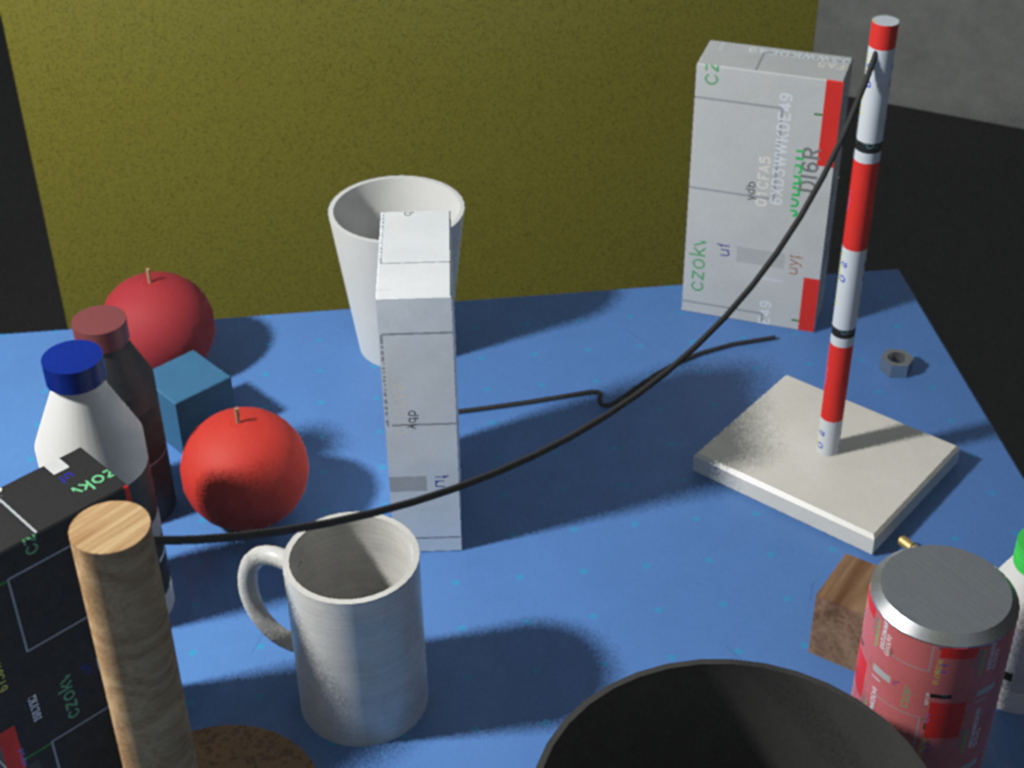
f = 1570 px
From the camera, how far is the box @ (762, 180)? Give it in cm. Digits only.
103.5

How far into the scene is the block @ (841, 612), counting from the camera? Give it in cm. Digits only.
81.4

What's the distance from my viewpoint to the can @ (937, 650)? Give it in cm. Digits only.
68.5

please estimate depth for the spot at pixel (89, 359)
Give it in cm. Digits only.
77.7

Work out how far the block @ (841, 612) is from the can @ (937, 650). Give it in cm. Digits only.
13.0

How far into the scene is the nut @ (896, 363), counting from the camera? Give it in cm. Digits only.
104.1

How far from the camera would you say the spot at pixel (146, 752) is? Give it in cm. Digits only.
53.0

